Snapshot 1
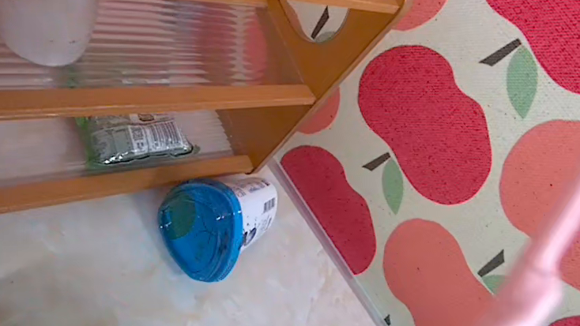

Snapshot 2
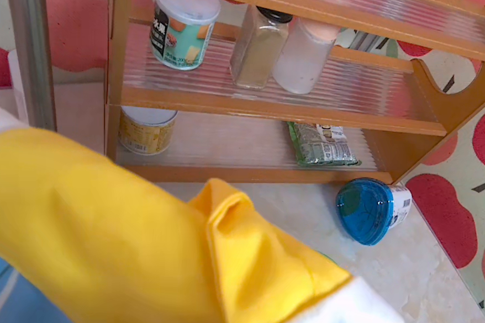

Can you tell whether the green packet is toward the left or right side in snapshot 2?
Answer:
Right
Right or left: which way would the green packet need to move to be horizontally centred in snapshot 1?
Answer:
Right
